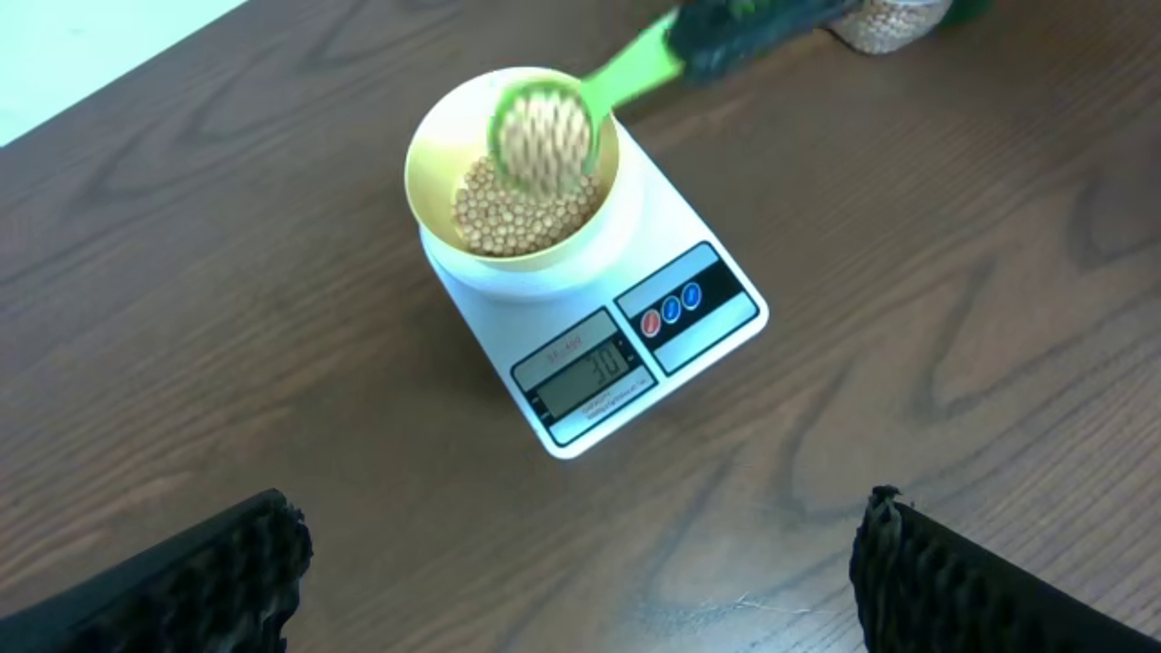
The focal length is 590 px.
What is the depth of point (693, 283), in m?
0.346
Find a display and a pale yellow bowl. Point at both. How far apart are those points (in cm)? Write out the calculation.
Display: pixel (599, 369), depth ≈ 33.8 cm
Pale yellow bowl: pixel (448, 142), depth ≈ 34.5 cm
Gap in the image plane ≈ 15.9 cm
Depth gap = 34.5 - 33.8 = 0.7 cm
Straight-line distance = √(gap in the image plane² + depth gap²) = √(15.9² + 0.7²) = 15.9 cm
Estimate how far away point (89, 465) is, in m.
0.376
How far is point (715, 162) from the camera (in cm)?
39.4
